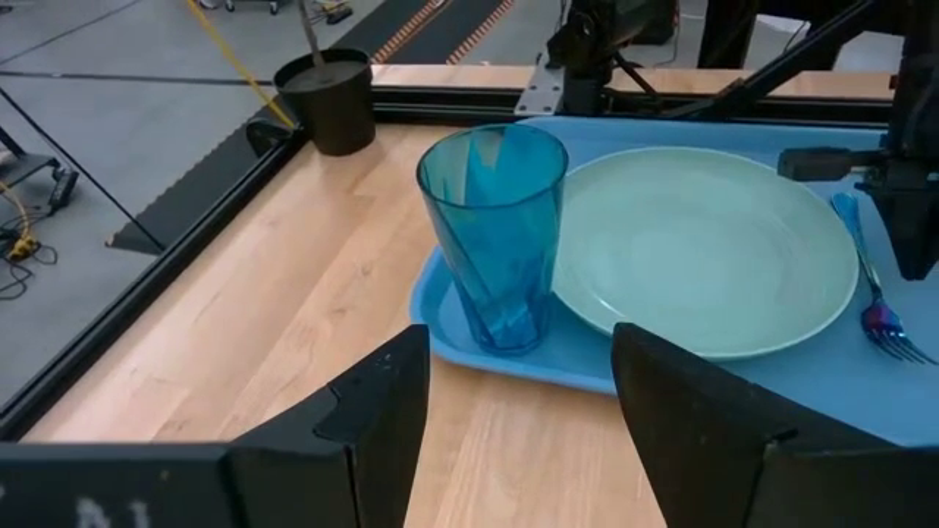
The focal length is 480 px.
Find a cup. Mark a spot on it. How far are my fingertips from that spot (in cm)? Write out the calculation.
Where the fingertips would meet: pixel (517, 352), depth ≈ 11.0 cm
Cup: pixel (492, 236), depth ≈ 27.8 cm
Forward = object depth - fingertip depth = 27.8 - 11.0 = 16.8 cm
Right of the fingertips ≈ 0.1 cm
Down from the fingertips ≈ -3.8 cm
Total distance = √(forward² + right² + down²) = √(16.8² + 0.1² + (-3.8)²) = 17.2 cm
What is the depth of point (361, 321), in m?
0.42
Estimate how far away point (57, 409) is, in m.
0.39
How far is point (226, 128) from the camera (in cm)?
263.4
